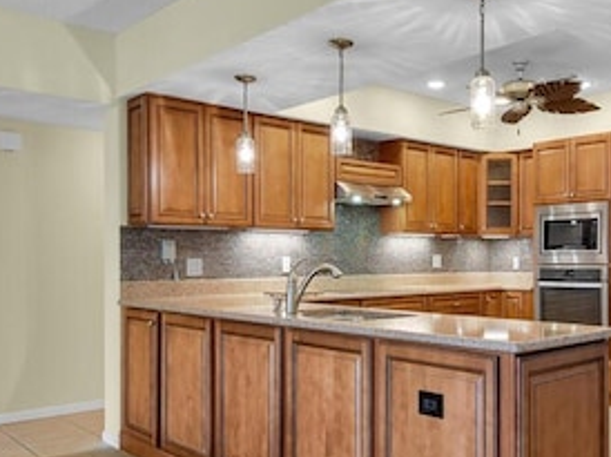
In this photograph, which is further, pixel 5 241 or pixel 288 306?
pixel 5 241

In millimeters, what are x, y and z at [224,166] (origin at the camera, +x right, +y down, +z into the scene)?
(-511, -419, 4914)

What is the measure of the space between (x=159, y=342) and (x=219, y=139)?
56.7 inches

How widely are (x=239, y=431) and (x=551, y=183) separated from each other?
12.0 feet

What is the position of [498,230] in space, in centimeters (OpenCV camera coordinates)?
(192, 2, 651)

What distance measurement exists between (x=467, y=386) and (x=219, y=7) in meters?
2.45

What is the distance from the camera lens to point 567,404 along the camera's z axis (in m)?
2.29

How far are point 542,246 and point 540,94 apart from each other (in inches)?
82.2

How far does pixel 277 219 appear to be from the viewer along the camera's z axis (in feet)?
16.9

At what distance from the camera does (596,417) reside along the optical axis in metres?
2.39

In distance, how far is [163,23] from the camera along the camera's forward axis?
4306 millimetres

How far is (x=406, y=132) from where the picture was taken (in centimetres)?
609

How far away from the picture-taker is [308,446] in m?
3.00

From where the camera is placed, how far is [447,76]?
5248mm

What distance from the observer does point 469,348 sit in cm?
226

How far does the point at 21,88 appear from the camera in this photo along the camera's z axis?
449 centimetres

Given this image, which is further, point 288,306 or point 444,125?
point 444,125

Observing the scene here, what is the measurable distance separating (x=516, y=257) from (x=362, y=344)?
15.0 feet

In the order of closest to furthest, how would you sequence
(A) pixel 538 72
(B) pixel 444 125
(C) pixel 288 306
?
(C) pixel 288 306
(A) pixel 538 72
(B) pixel 444 125

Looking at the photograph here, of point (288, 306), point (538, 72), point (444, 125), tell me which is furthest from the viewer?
point (444, 125)

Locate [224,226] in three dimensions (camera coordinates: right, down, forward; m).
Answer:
(-0.51, -0.01, 4.90)

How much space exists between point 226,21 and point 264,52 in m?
0.24
